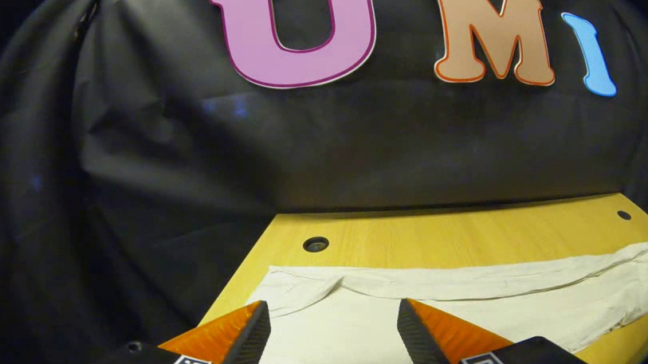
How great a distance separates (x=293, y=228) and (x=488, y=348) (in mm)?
537

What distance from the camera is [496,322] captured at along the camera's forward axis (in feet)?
0.761

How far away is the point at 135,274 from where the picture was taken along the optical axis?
1.744ft

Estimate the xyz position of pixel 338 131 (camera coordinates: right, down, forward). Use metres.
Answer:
(0.029, -0.116, 0.508)

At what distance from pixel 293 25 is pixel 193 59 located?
24.1 centimetres

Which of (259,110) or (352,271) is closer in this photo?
(352,271)

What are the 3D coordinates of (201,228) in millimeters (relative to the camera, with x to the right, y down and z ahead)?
(-335, 138, 627)

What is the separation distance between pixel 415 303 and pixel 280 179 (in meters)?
0.502

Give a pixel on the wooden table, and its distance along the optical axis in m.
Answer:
[460, 227], 0.459 m

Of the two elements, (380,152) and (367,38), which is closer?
(367,38)

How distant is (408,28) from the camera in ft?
1.206

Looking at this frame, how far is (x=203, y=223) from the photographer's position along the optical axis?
626 mm

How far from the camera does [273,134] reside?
1.761 feet

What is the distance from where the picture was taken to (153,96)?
494 millimetres

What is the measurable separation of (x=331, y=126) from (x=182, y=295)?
2.225ft

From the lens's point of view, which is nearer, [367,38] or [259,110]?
[367,38]

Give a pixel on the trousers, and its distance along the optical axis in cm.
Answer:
(354, 330), 28.4 cm

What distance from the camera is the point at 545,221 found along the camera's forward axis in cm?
39.4

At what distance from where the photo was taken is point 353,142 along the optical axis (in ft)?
1.688
